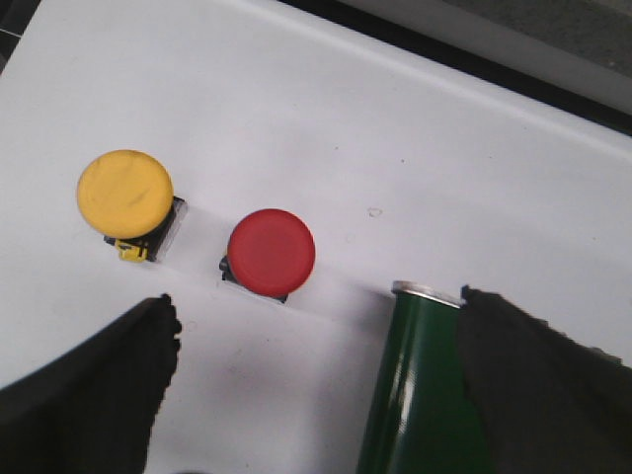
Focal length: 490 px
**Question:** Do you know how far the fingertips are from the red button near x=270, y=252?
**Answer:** 3.9 in.

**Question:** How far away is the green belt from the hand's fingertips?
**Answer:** 4.7 in.

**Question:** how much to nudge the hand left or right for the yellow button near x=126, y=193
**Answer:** Left 3.1 in.

